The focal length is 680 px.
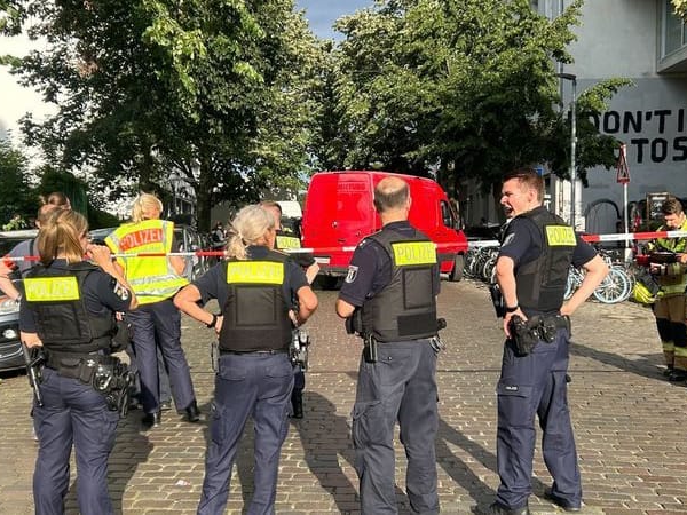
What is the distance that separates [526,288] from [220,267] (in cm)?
169

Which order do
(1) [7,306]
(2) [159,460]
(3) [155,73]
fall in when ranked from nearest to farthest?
(2) [159,460], (1) [7,306], (3) [155,73]

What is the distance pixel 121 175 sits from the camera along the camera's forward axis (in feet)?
81.8

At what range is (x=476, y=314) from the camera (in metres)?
12.1

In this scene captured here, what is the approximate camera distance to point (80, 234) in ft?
11.2

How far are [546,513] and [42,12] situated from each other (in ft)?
66.4

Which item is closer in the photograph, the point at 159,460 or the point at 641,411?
the point at 159,460

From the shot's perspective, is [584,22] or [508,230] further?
[584,22]

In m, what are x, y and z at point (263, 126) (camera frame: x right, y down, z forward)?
(-3.22, -5.29, 27.35)

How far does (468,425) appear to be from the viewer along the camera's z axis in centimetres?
557

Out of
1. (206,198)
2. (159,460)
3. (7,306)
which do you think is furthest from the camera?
(206,198)

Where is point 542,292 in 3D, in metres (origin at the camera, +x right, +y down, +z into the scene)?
(1.10, 0.19, 3.83)

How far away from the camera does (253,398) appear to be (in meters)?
3.33

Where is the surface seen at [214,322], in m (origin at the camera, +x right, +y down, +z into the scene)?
(-0.70, 0.35, 3.67)

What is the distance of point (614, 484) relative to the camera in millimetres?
4332

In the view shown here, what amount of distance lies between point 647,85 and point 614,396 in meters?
23.1

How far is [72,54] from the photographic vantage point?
76.8 ft

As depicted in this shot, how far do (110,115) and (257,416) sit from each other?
17.8 m

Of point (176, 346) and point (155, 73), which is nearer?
point (176, 346)

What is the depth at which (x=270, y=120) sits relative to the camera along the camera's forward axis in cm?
2839

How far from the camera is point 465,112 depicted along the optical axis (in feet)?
68.4

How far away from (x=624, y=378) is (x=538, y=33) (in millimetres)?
16926

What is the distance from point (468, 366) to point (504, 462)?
156 inches
